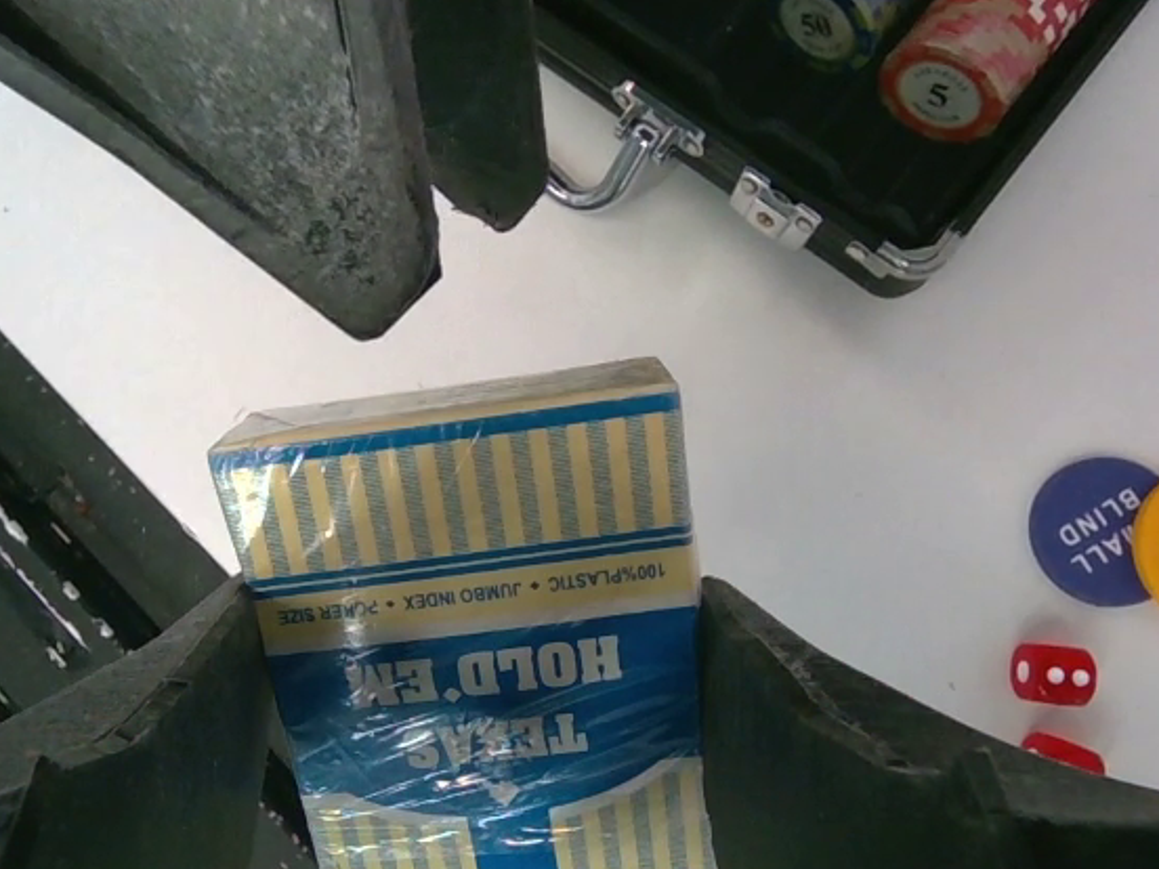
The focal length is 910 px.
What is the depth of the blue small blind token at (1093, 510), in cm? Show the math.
Physical span ≈ 4.6 cm
Edge pixels: (1085, 600), (1098, 458)
Span in the image = √((1098 − 1085)² + (600 − 458)²) = 143 px
Distance = focal length × physical span / span in the image = 910 × 4.6 / 143 = 29.3 cm
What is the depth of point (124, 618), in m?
0.30
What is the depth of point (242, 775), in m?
0.11
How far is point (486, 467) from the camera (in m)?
0.12
